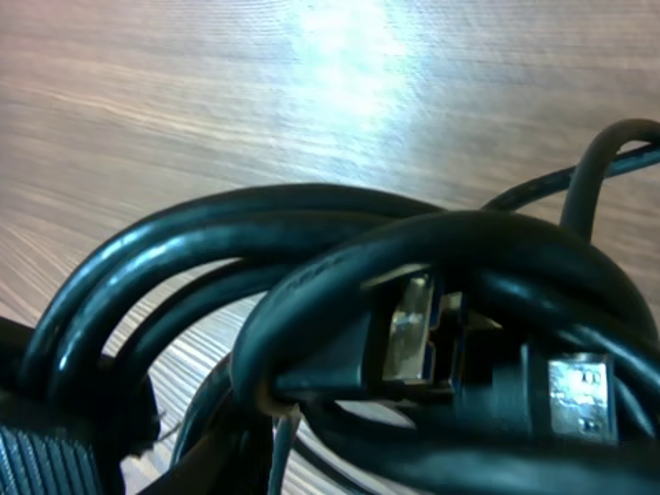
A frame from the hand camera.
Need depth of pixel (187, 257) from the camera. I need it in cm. 6.7
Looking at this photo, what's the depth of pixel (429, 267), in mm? 60
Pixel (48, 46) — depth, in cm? 35.9
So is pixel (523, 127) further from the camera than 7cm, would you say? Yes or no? yes
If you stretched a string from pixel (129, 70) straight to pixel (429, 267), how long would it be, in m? 0.308
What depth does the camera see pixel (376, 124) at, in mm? 203
